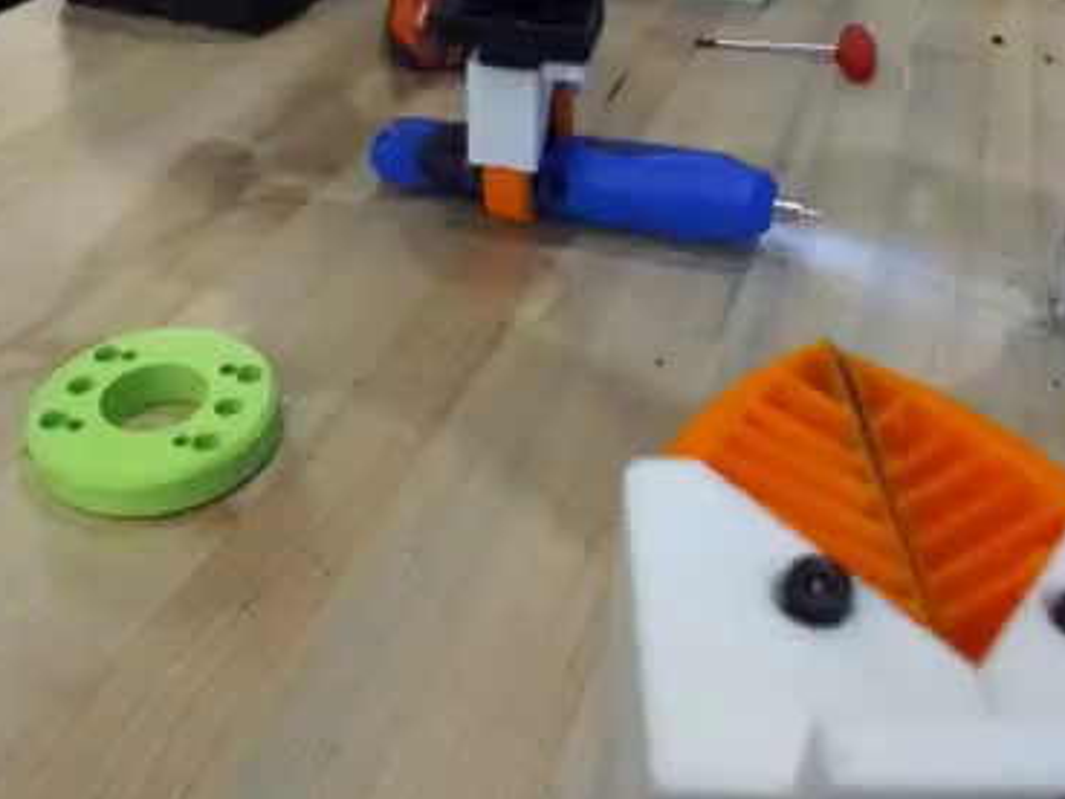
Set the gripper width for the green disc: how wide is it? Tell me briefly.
I'd estimate 0.087 meters.
